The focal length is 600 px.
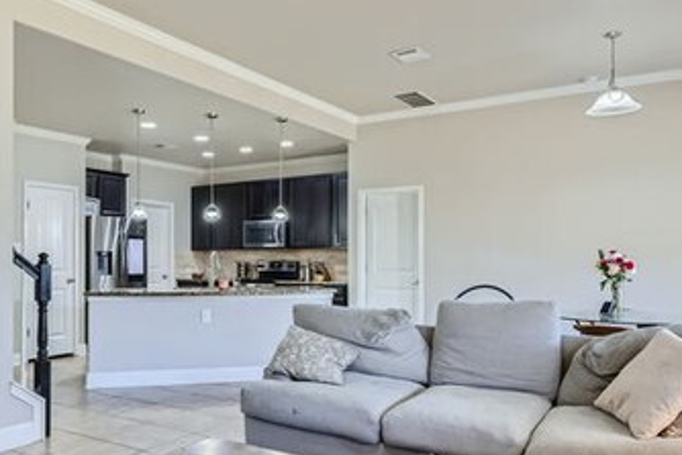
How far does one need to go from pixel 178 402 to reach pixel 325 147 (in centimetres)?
419

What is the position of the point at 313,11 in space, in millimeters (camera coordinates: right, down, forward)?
(-197, -1443, 4107)

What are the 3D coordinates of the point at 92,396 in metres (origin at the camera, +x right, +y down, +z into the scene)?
(-2.11, 1.44, 4.88)

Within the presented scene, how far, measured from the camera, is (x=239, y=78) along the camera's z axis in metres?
5.34

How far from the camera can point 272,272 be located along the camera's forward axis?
886 cm

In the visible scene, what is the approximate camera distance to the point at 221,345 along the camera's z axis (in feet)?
18.5

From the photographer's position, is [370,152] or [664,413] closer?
[664,413]

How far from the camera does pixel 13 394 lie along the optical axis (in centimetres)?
348

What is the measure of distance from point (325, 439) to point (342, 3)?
272cm

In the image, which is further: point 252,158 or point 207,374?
point 252,158

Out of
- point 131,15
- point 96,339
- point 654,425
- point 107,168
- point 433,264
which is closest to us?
point 654,425

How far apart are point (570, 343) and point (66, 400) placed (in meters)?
3.83

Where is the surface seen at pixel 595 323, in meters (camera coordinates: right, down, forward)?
(1.72, 0.66, 4.18)

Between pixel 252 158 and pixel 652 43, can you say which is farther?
pixel 252 158

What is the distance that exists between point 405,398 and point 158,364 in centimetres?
309

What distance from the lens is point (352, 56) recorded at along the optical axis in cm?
501

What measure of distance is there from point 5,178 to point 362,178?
4.29m

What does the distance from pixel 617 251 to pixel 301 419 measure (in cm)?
393

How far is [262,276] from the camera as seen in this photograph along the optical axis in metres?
8.95

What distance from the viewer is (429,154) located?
6.71 m

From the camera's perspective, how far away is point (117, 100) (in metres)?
5.39

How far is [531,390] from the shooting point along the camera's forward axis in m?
3.21

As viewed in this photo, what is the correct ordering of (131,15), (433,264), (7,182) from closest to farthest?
1. (7,182)
2. (131,15)
3. (433,264)
